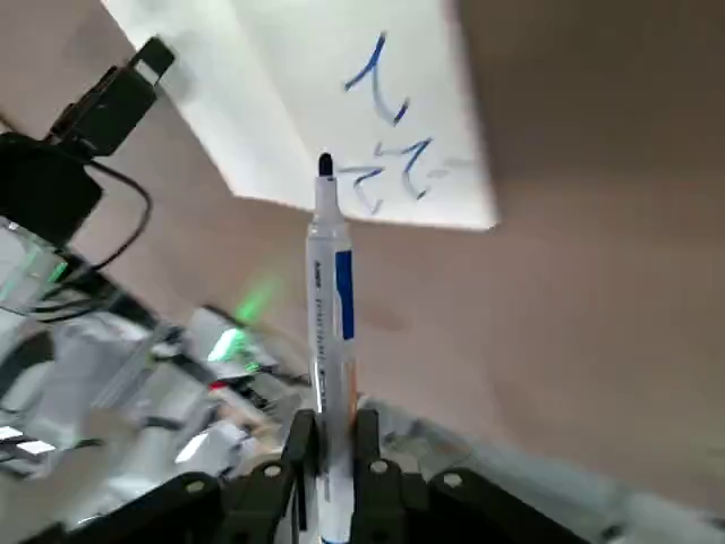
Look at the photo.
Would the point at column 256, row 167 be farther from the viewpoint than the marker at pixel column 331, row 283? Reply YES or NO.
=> YES
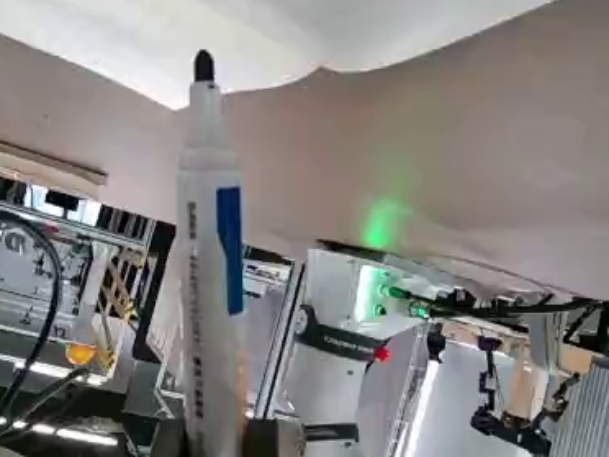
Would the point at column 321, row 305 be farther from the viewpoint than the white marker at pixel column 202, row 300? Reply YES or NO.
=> YES
